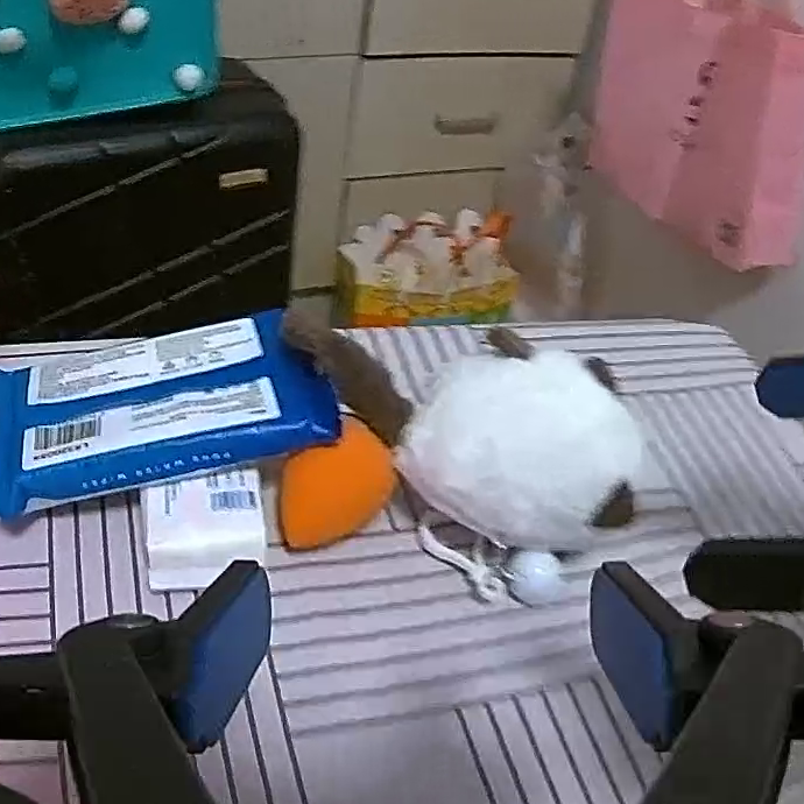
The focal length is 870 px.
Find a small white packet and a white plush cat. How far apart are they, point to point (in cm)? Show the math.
Small white packet: at (205, 527), depth ≈ 27.4 cm
White plush cat: at (523, 451), depth ≈ 27.2 cm
Offset across the image ≈ 10.5 cm
Depth offset = 27.4 − 27.2 = 0.2 cm
Straight-line distance = √(offset across the image² + depth offset²) = √(10.5² + 0.2²) = 10.5 cm
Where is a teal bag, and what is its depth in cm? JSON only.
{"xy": [63, 8], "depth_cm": 65.5}
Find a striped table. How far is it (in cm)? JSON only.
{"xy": [413, 707], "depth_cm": 25.7}
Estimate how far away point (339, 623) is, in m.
0.277
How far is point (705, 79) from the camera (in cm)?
86.7
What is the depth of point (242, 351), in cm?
31.1
